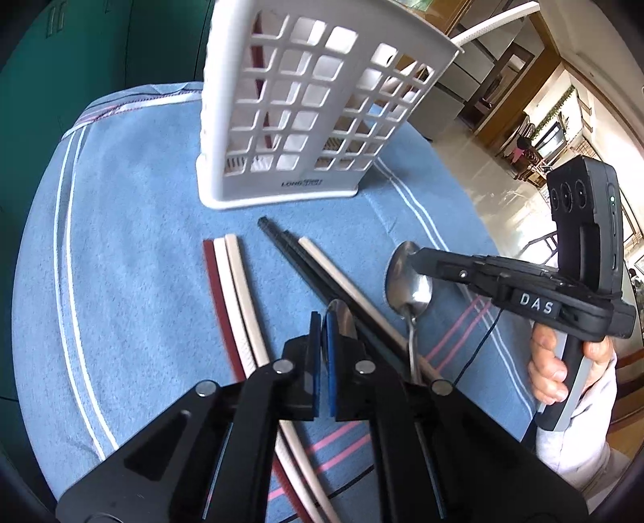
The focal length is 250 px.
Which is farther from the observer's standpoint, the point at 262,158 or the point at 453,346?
the point at 453,346

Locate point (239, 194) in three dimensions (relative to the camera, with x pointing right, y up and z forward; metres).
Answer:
(-0.058, 0.043, 0.162)

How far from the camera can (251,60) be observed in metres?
0.08

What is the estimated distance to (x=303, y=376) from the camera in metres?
0.08

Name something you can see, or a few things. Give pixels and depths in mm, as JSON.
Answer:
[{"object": "white basket", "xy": [297, 120], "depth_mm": 125}, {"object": "tiled floor", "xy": [483, 177], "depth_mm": 2134}]

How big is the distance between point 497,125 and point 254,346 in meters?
4.62

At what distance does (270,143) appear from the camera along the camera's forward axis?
5.29 inches

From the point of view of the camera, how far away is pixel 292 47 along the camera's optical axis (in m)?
0.08

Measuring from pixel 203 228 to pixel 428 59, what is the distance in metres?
0.18

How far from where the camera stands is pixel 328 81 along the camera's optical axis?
0.341 ft

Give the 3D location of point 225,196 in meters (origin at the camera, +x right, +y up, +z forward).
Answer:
(-0.067, 0.041, 0.156)

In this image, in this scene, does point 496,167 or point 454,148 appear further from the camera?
point 496,167

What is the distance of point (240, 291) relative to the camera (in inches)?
5.40

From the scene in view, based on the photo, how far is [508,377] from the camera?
0.606ft

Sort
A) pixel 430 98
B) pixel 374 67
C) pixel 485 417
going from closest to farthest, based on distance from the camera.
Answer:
pixel 485 417
pixel 374 67
pixel 430 98

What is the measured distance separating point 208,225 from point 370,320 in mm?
127

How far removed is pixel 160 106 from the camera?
184mm

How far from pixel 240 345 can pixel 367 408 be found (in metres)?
0.08
